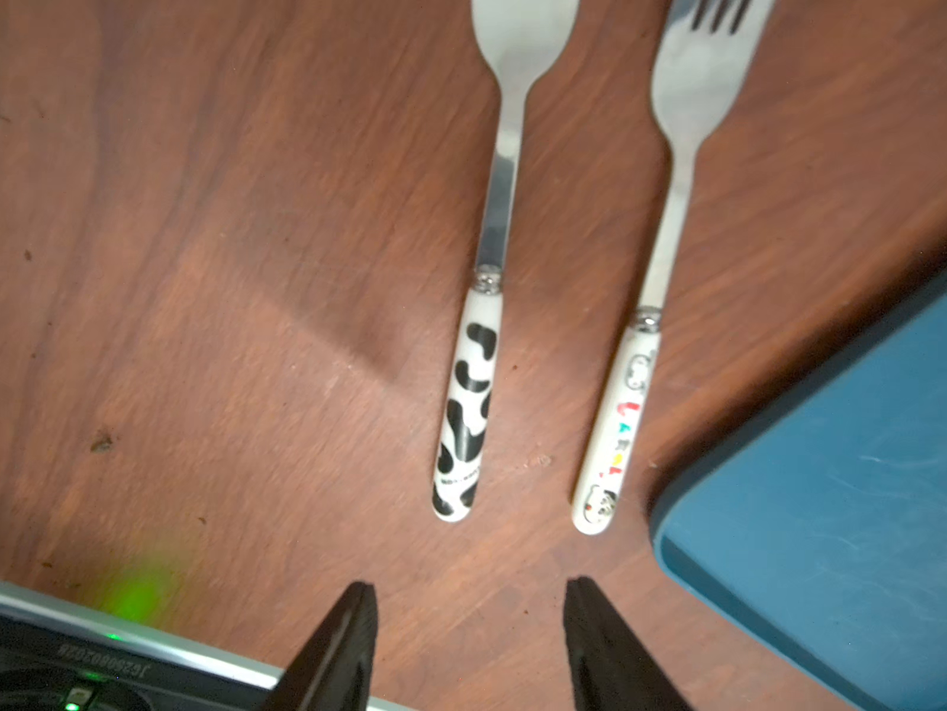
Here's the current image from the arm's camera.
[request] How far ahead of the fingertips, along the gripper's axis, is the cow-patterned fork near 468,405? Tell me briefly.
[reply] 40 mm or so.
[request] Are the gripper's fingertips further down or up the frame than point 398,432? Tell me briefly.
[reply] The gripper's fingertips are further down in the frame.
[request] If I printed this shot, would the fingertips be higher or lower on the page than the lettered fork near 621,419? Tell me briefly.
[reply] In the shot, the fingertips appear lower than the lettered fork near 621,419.
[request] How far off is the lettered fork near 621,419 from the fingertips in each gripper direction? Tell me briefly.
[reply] About 47 mm right, 13 mm up and 45 mm forward.
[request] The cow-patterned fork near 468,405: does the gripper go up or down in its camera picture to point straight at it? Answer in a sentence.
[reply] It's up.
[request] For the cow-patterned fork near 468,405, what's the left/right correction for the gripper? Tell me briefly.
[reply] 3 mm left.
